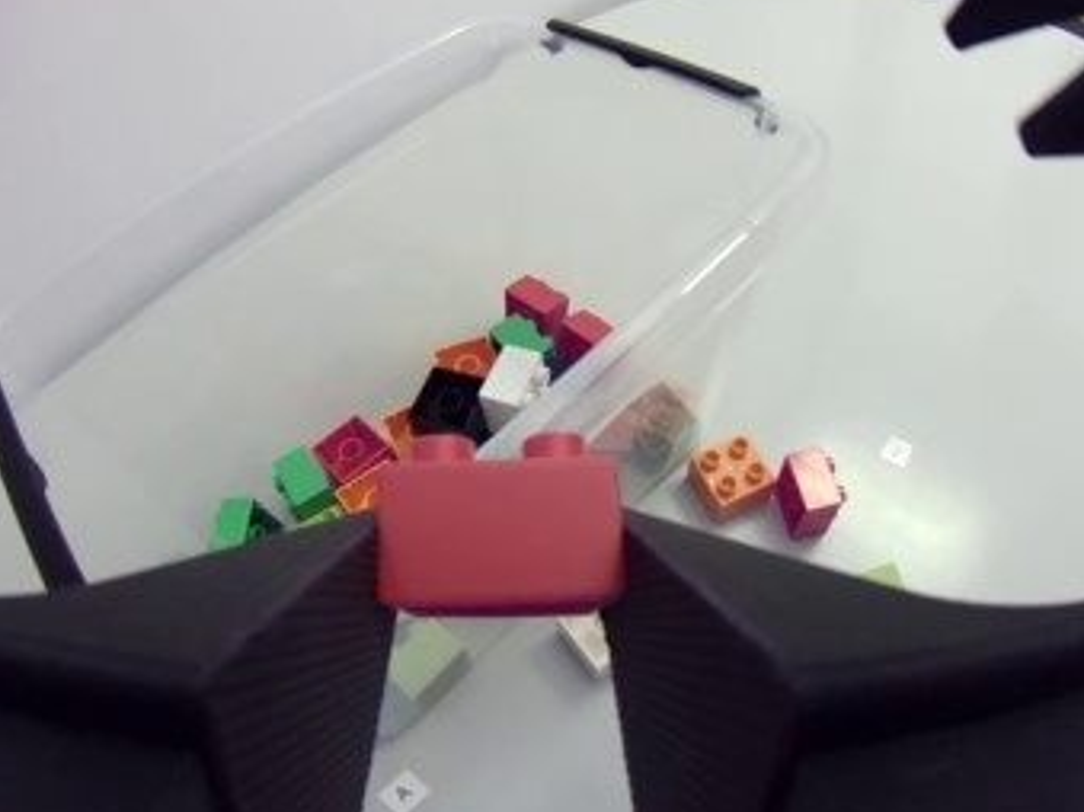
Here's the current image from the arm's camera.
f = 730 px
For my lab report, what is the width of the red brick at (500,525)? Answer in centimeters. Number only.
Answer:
2.0
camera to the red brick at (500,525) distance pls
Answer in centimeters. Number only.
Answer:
8.8
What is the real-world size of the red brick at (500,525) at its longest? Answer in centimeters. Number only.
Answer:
3.1
